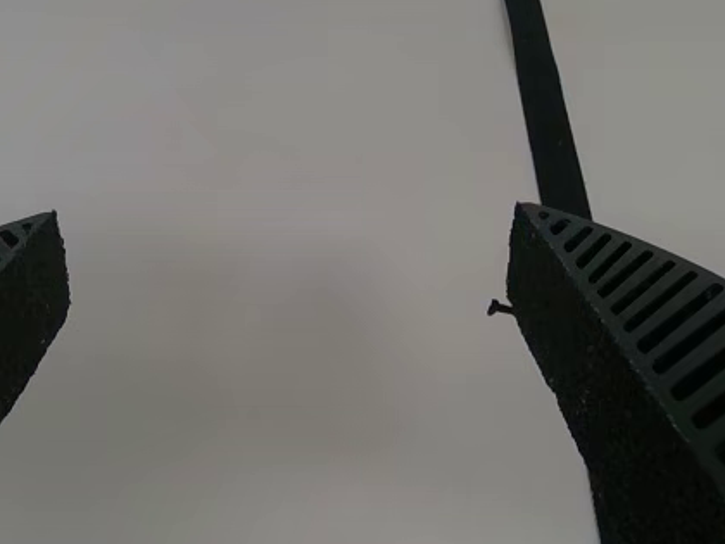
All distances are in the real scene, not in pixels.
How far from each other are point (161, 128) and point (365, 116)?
114 millimetres

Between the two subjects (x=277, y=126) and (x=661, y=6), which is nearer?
(x=277, y=126)

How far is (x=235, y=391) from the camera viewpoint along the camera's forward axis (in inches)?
11.28

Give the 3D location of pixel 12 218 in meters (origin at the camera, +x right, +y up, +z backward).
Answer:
(-0.177, 0.027, -0.333)

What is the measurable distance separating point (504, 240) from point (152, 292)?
0.171m

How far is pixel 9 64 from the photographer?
1.299 ft

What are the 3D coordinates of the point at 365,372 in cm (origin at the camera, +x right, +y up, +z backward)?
(0.1, -4.3, -29.4)

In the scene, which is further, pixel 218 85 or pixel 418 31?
pixel 418 31

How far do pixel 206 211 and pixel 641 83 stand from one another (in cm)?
26.6

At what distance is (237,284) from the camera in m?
0.316

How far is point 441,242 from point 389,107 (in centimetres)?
9.8

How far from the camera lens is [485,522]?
263 mm

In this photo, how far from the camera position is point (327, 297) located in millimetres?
314

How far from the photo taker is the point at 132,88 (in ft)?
1.270

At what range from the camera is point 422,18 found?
0.433m

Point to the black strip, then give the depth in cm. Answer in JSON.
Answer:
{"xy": [537, 44], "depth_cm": 42.1}

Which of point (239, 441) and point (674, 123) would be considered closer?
point (239, 441)

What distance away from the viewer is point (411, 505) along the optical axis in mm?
265
